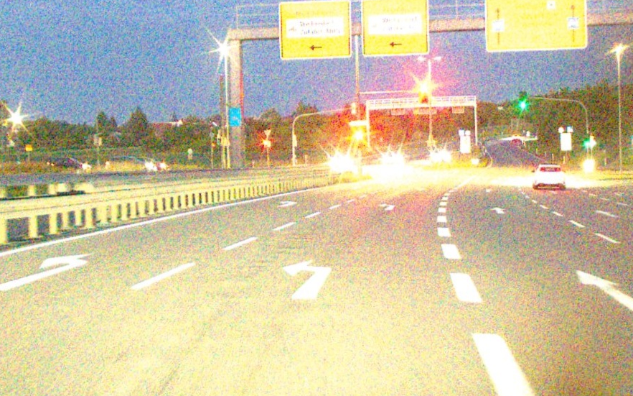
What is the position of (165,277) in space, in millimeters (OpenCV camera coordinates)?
(-2020, 1010, 15476)

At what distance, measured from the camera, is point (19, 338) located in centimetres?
1018

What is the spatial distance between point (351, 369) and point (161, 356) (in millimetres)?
1597

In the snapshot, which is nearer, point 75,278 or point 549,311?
point 549,311

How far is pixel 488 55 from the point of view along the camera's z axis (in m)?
47.4

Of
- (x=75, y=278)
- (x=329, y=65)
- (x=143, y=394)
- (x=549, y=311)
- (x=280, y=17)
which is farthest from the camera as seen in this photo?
(x=329, y=65)

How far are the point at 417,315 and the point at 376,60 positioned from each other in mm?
36738

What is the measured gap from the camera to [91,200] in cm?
2508

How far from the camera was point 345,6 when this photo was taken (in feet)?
165

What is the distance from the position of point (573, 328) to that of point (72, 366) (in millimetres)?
5196

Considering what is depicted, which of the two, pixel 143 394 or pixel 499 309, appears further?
pixel 499 309

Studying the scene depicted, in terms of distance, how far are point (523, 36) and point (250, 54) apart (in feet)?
37.3

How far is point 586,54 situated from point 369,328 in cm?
3834

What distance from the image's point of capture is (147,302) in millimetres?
12880

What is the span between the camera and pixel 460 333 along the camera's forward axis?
11.0 metres

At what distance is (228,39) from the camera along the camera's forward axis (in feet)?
161

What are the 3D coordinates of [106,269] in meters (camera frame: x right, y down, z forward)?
(-2.99, 0.96, 16.47)

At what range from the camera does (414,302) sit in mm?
13243

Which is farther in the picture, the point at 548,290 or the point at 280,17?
the point at 280,17

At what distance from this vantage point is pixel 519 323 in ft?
38.6

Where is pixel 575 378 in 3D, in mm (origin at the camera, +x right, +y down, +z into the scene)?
(1948, 1287, 8825)

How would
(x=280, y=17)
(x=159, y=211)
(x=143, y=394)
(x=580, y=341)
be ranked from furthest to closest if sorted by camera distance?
(x=280, y=17)
(x=159, y=211)
(x=580, y=341)
(x=143, y=394)

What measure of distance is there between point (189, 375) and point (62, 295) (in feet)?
17.0
